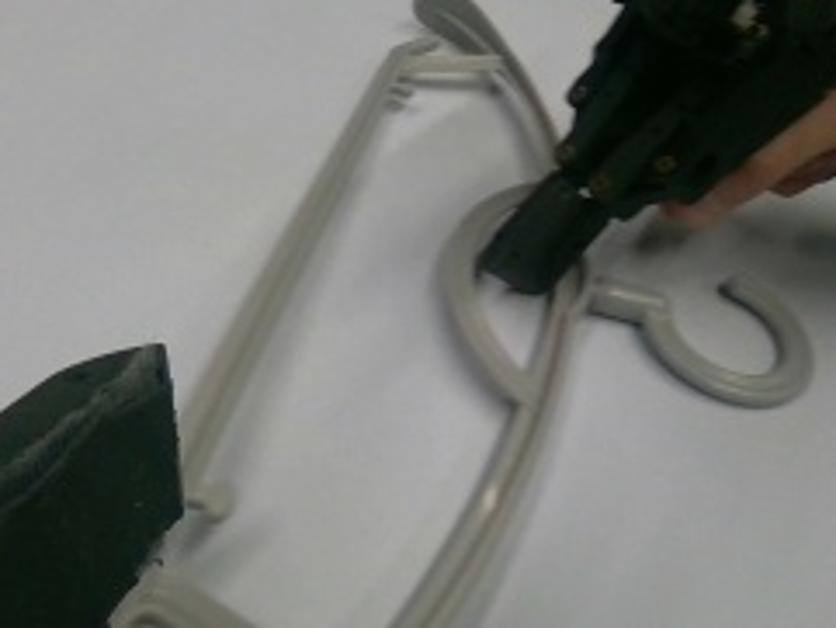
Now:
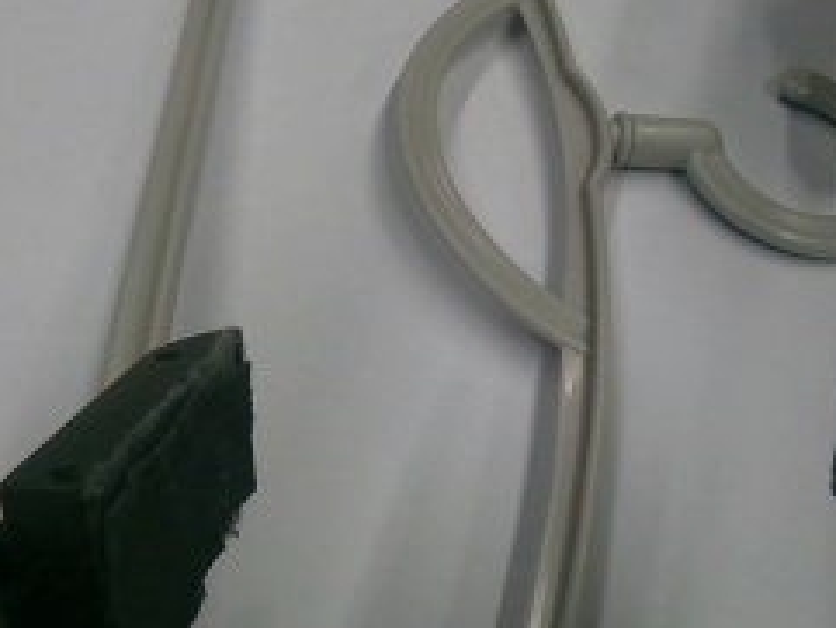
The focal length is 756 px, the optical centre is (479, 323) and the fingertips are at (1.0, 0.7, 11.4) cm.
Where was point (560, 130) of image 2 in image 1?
[557, 281]
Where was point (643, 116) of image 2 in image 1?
[617, 280]
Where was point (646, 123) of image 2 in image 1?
[618, 286]
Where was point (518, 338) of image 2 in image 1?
[495, 404]
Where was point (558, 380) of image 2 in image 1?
[511, 427]
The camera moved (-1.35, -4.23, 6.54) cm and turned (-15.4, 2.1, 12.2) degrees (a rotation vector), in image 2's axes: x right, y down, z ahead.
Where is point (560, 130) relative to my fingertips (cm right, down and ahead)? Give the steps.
In image 1: (557, 281)
Lens distortion: small
With the camera's turn undone = (557, 281) rotated by (15.4, -2.1, -12.2) degrees = (499, 57)
Shift in y = 57 - 130 = -73 px
Pixels from centre = 57 - 323 = -266 px
Depth = (focal length × move down - pixels from centre × move ahead) / shift = (756 × (-4.23) - (-266) × 6.54) / (-73) = (-3197.88 - (-1739.64)) / (-73) = -1458.24 / (-73) = 20.0 cm
Right of the camera = (x - centre x) × depth / focal length = (560 - 479) × 20.0 / 756 = 2.1 cm
Down from the camera = (y - centre y) × depth / focal length = (130 - 323) × 20.0 / 756 = -5.1 cm
Offset = (right, down, depth) - fingertips = (2.1, -5.1, 20.0) - (1.0, 0.7, 11.4) = (1.1, -5.8, 8.6) cm
Is that point where the fingertips would close? no
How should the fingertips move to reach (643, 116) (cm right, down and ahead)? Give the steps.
In image 1: (617, 280)
Lens distortion: small
With the camera's turn undone = (617, 280) rotated by (15.4, -2.1, -12.2) degrees = (561, 43)
Shift in x = 561 - 643 = -82 px
Pixels from centre = 561 - 479 = 82 px
Depth = (focal length × move right - pixels from centre × move ahead) / shift = (756 × (-1.35) - 82 × 6.54) / (-82) = (-1020.6 - 536.28) / (-82) = -1556.88 / (-82) = 19.0 cm
Right of the camera = (x - centre x) × depth / focal length = (643 - 479) × 19.0 / 756 = 4.1 cm
Down from the camera = (y - centre y) × depth / focal length = (116 - 323) × 19.0 / 756 = -5.2 cm
Offset = (right, down, depth) - fingertips = (4.1, -5.2, 19.0) - (1.0, 0.7, 11.4) = (3.1, -5.9, 7.6) cm
Is that point where the fingertips would close? no
